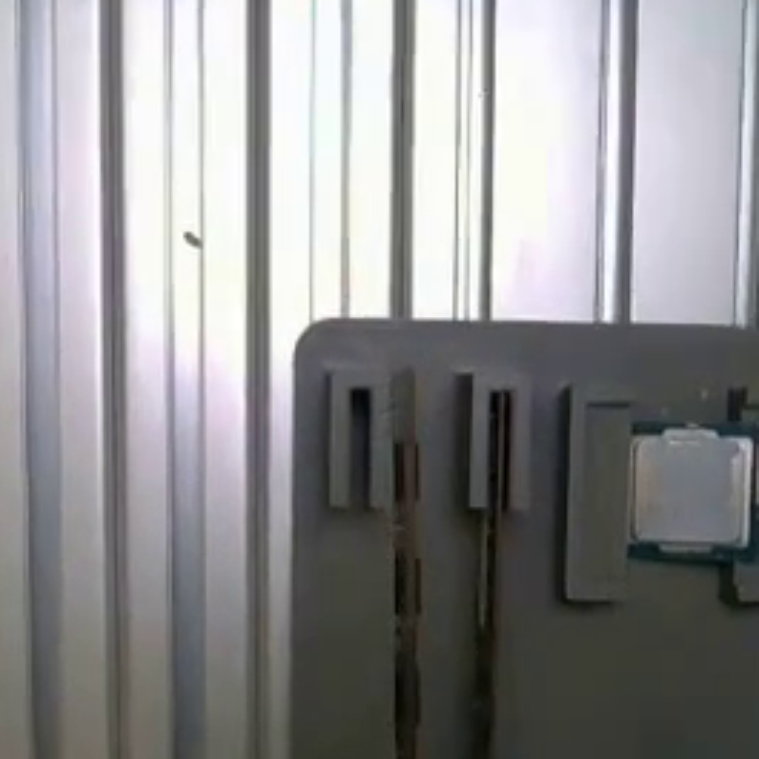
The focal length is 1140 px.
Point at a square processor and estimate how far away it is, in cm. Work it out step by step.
Position in the image: (697, 476)
Endpoints: (695, 425), (695, 559)
Size in pixels = 559 - 425 = 134 px
Real size ~ 3.6 cm
Depth = focal length * real size / size in pixels = 1140 * 3.6 / 134 = 30.6 cm
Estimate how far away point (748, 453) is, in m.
0.300
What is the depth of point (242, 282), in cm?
31.2
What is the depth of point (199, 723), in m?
0.322
